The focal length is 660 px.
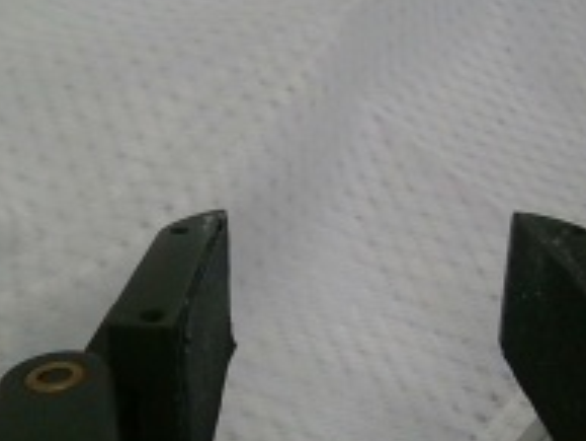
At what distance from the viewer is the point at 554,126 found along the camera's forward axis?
0.724 ft

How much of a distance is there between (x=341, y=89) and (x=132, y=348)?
0.131 metres

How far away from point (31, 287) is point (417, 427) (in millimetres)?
94

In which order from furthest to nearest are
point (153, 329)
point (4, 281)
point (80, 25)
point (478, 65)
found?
point (478, 65)
point (80, 25)
point (4, 281)
point (153, 329)

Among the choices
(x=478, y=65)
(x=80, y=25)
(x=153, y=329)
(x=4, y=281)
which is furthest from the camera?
(x=478, y=65)

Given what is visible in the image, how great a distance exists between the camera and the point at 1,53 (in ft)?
0.556

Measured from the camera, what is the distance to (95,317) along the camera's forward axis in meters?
0.135

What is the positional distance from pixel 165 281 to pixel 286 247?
0.273 ft

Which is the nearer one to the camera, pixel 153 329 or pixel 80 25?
pixel 153 329

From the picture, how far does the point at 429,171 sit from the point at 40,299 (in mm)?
112

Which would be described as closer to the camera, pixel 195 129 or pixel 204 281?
pixel 204 281

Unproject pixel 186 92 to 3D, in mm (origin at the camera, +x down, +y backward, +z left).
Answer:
(-33, -176, 28)

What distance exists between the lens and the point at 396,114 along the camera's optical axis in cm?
20.0

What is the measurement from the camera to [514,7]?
23.5 centimetres

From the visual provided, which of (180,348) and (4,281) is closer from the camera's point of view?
(180,348)

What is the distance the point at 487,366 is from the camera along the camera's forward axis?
6.76 inches

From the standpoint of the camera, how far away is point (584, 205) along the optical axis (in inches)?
8.20

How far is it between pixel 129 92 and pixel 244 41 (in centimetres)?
3.8

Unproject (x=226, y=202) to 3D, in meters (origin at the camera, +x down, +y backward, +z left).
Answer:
(-0.004, -0.164, 0.017)

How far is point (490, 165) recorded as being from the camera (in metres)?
0.204

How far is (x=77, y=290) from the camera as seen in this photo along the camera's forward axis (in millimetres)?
137

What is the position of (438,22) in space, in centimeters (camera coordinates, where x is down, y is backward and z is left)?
(-6.5, -22.0, -4.8)

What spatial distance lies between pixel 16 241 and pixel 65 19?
6.7 cm
